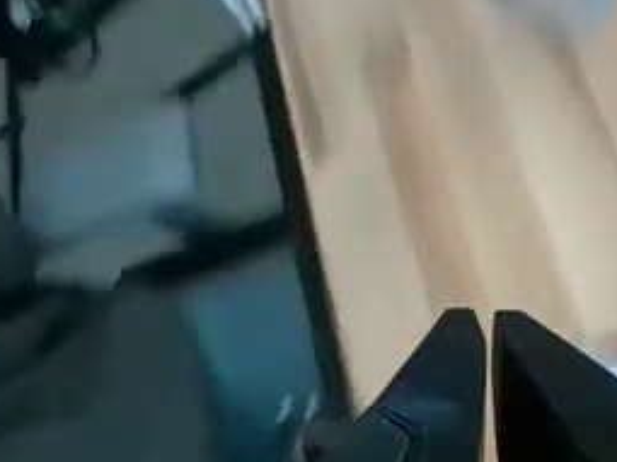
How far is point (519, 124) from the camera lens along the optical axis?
40.1cm

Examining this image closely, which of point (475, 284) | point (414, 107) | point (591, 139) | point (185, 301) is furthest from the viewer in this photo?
point (185, 301)

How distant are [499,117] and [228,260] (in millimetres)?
213

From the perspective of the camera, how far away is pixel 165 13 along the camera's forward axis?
25.25 inches

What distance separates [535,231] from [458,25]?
0.133 metres

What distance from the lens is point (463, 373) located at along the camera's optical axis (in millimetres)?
82

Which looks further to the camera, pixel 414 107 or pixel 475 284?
pixel 414 107

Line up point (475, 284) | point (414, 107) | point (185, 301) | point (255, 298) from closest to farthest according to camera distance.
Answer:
point (475, 284), point (414, 107), point (255, 298), point (185, 301)

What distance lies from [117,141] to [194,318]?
18.3 centimetres

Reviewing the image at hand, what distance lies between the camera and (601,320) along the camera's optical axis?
35.3cm

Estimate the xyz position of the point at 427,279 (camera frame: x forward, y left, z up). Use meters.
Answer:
(0.424, -0.066, -0.026)

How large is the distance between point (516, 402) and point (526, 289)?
31.1 cm

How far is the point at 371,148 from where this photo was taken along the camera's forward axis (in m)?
0.468

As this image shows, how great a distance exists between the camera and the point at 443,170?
429 millimetres

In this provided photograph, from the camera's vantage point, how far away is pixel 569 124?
0.380 m

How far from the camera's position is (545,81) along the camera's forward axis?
39.4 centimetres

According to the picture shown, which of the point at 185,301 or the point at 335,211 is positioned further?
the point at 185,301

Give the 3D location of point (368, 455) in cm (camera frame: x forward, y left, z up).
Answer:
(6.6, -0.5, -1.9)

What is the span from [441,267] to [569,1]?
0.152 meters

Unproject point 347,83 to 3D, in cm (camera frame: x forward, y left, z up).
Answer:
(49.0, -2.6, 9.2)

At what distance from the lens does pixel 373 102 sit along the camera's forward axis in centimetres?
47.3

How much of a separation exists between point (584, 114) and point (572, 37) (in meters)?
0.044

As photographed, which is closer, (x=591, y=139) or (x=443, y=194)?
(x=591, y=139)
